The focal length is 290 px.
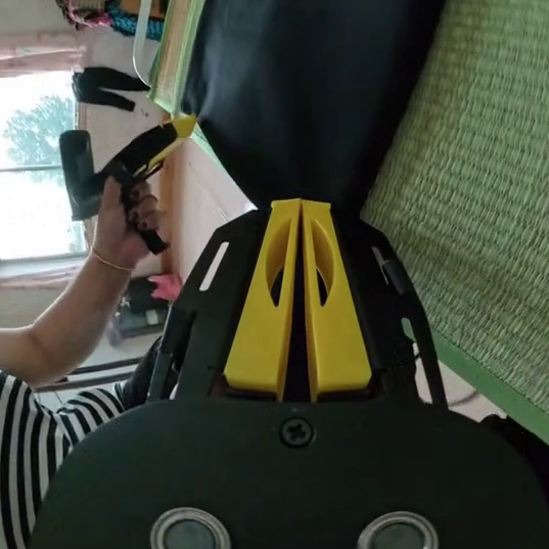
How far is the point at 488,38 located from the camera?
10.7cm

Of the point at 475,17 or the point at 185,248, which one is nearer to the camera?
the point at 475,17

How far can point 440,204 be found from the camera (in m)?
0.171

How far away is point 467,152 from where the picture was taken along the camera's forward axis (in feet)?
0.479

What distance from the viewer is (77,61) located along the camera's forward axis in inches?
96.05

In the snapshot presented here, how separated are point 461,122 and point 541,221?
8.2 centimetres

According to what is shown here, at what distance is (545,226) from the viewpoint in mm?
117

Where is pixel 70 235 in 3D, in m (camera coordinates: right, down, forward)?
(-3.421, -0.480, 4.149)

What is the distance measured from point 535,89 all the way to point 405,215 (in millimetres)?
125

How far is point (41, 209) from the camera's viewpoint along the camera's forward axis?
3.679m

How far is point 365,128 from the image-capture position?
193mm

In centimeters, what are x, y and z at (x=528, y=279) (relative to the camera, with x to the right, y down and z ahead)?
(15.0, 1.1, 13.2)

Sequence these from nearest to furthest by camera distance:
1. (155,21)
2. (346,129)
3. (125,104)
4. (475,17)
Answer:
(475,17) → (346,129) → (155,21) → (125,104)

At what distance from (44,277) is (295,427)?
17.745ft

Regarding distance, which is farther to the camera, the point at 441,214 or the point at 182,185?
the point at 182,185

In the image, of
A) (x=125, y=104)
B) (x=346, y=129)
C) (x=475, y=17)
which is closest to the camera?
(x=475, y=17)

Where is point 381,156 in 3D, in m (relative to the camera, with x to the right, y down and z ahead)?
(0.082, -0.088, 0.198)

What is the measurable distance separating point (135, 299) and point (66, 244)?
61.84 inches

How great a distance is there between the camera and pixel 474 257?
0.159m

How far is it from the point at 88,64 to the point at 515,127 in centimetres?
424.7

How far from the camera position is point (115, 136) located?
3364 mm

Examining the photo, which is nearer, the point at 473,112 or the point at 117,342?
the point at 473,112
